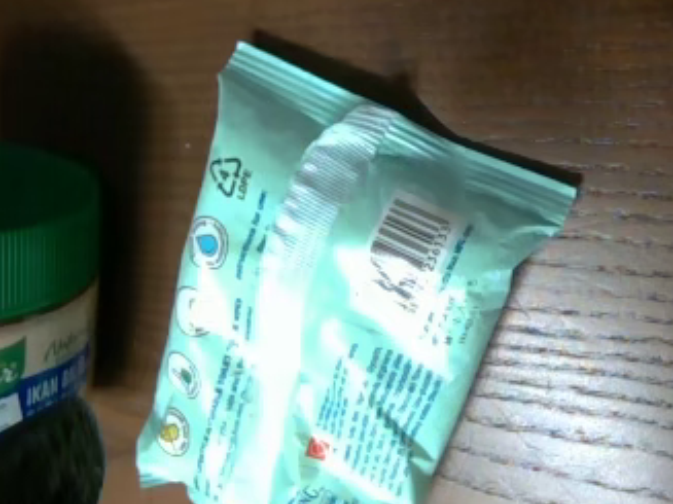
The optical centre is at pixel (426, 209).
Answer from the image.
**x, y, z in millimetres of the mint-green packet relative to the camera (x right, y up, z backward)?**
(-13, -5, -142)

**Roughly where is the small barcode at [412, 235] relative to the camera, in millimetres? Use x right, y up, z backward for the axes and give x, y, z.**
(-3, -6, -140)

